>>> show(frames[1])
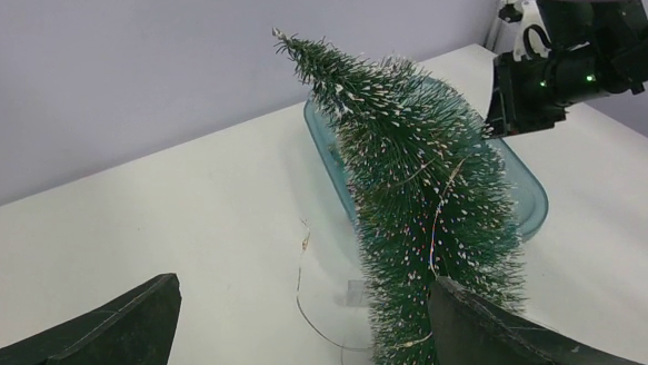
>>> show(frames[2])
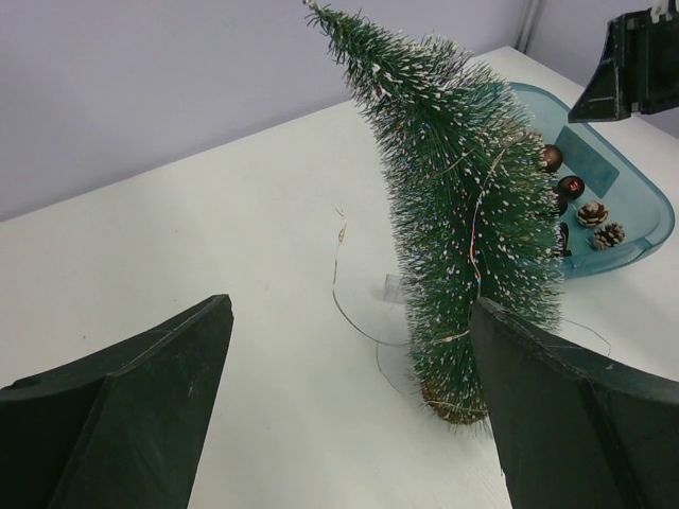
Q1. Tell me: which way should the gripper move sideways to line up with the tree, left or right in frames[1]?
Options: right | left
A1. right

